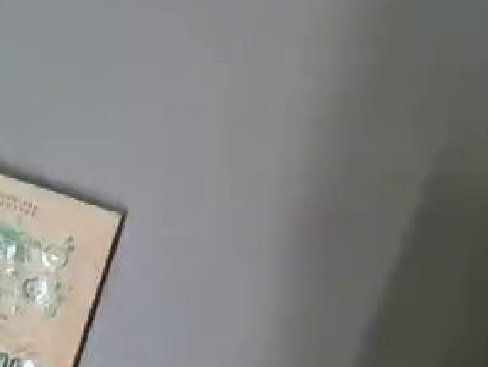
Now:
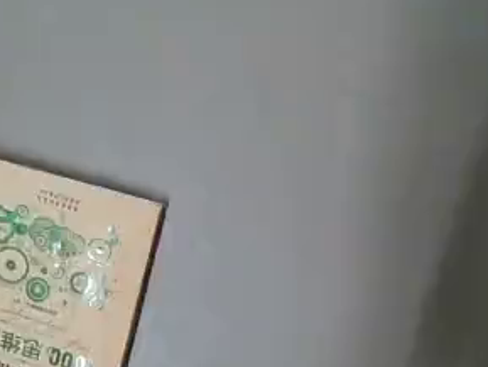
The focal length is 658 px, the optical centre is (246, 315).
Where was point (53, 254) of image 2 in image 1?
[6, 258]
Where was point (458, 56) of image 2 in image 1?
[414, 94]
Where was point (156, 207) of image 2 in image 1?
[115, 217]
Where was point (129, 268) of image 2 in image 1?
[84, 276]
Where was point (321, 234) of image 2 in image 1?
[276, 254]
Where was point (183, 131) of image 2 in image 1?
[146, 144]
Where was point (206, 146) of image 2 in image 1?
[169, 161]
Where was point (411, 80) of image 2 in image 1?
[369, 113]
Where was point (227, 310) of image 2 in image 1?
[179, 323]
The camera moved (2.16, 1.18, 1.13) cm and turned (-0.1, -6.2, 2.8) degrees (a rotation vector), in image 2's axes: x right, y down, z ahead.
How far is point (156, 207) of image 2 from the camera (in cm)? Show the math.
Match in image 1: (115, 217)
Lens distortion: small
With the camera's turn undone = (115, 217) rotated by (0.1, 6.2, -2.8) degrees = (183, 222)
Parallax in x = 183 − 156 = 27 px
Pixels from centre = 183 − 246 = -63 px
Depth = (focal length × move right − pixels from centre × move ahead) ÷ parallax = (658 × 2.16 − (-63) × 1.13) ÷ 27 = (1421.28 − (-71.19)) ÷ 27 = 1492.47 ÷ 27 = 55.3 cm
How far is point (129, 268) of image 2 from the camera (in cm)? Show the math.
Match in image 1: (84, 276)
Lens distortion: small
With the camera's turn undone = (84, 276) rotated by (0.1, 6.2, -2.8) degrees = (156, 282)
Parallax in x = 156 − 129 = 27 px
Pixels from centre = 156 − 246 = -90 px
Depth = (focal length × move right − pixels from centre × move ahead) ÷ parallax = (658 × 2.16 − (-90) × 1.13) ÷ 27 = (1421.28 − (-101.7)) ÷ 27 = 1522.98 ÷ 27 = 56.4 cm
